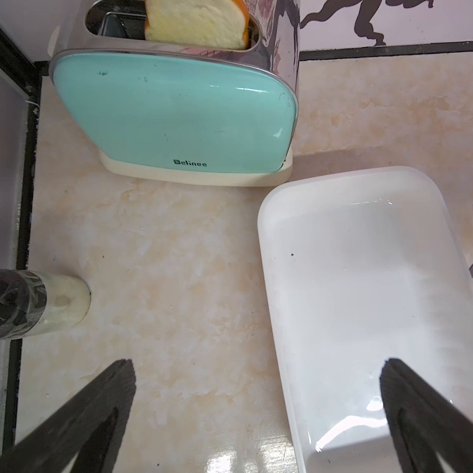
[request] what side of the gripper is the white tray @ x=371, y=293 on, horizontally speaking, in this image?
[reply] Right.
[request] Alignment check: must the mint toaster @ x=187, y=114 move left or right in the picture to be in line with the fixed gripper?
[reply] Right.
[request] To head to the mint toaster @ x=187, y=114, should the white tray @ x=371, y=293 move down or up in the image?
[reply] Up.
